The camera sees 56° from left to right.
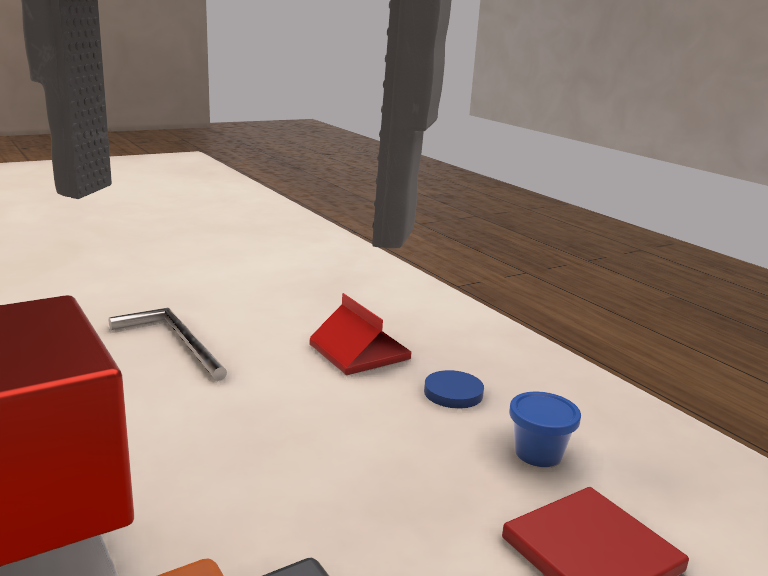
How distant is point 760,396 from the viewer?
8.018 feet

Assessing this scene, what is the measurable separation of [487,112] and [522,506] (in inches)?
314.51

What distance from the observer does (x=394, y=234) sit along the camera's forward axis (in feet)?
0.864

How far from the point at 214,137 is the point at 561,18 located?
3.570 m

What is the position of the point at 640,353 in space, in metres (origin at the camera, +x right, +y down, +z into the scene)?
(0.953, 0.243, 2.706)

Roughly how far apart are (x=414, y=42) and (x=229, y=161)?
5385 millimetres

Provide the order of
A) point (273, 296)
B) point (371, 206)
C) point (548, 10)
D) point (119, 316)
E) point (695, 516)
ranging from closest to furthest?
1. point (695, 516)
2. point (119, 316)
3. point (273, 296)
4. point (371, 206)
5. point (548, 10)

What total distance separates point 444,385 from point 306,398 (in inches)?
5.81

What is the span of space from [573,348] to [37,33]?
8.549ft

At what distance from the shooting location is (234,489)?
2.014 ft

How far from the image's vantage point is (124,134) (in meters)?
6.195

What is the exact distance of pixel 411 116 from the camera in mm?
246

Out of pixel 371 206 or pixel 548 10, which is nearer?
pixel 371 206

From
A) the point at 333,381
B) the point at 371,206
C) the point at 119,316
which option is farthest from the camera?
the point at 371,206

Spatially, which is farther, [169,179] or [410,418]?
[169,179]

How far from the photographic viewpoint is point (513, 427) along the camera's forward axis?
0.730 meters

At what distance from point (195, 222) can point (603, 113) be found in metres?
6.254

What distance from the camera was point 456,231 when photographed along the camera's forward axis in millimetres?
4050

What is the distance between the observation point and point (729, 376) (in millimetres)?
2570

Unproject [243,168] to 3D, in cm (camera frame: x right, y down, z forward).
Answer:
(-100.9, -85.8, 523.0)

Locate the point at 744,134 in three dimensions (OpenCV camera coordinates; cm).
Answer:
(285.4, -121.5, 576.4)

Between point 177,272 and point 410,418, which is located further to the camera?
point 177,272

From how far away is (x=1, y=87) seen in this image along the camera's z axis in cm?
573.1
